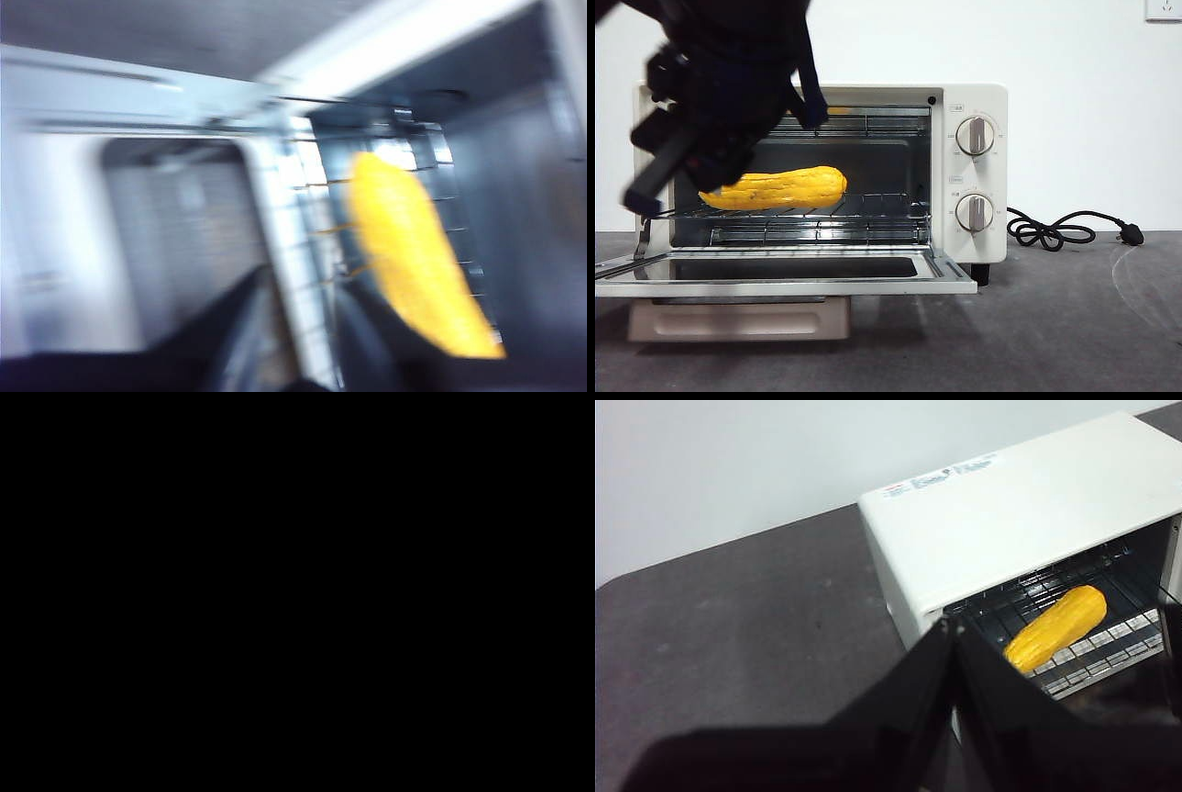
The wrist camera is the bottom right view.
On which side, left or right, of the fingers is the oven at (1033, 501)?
Right.
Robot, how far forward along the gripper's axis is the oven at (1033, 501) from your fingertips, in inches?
14.8 inches.
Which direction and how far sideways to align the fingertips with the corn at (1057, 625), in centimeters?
10.0 centimeters to the right.
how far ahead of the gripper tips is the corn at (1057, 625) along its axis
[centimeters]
31.5 centimeters.
